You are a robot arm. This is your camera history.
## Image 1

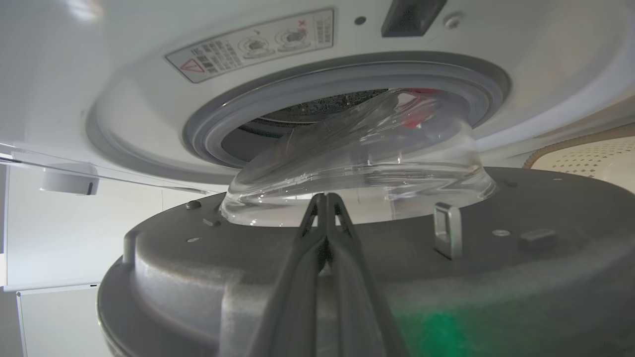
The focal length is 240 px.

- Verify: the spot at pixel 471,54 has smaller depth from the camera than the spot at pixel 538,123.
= yes
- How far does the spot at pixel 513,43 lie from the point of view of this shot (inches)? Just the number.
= 4.7
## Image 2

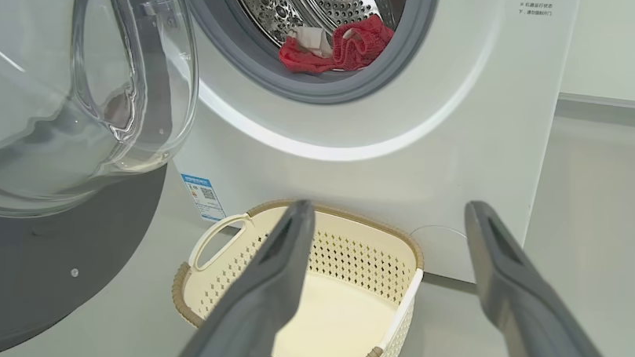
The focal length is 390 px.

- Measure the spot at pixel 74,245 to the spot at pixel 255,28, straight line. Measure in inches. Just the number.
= 15.0
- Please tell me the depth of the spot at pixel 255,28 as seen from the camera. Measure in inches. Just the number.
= 22.9
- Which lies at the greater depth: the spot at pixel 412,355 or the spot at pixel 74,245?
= spot at pixel 412,355
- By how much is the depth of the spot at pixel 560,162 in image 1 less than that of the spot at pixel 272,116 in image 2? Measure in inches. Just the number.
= 9.6
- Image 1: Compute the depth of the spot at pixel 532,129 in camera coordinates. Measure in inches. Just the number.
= 9.9
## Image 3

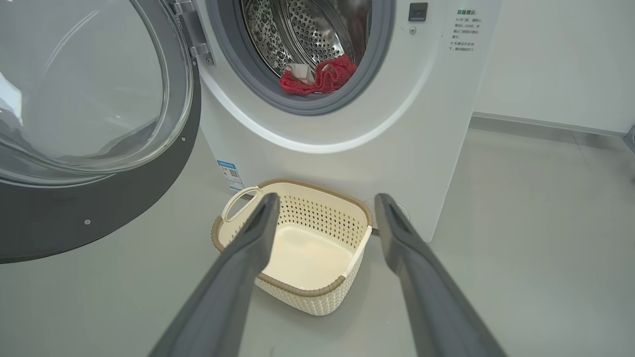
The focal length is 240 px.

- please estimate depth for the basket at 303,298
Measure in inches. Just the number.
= 15.8
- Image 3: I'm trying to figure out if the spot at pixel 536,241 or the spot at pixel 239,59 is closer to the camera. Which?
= spot at pixel 239,59
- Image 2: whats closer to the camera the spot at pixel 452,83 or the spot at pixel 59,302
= spot at pixel 59,302
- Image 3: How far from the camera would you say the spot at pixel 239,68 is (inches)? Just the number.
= 19.0
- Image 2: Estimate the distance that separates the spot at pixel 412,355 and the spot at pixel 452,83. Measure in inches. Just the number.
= 14.4
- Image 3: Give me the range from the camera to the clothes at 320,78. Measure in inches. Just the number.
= 19.4
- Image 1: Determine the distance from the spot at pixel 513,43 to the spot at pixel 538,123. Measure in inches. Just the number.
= 6.7
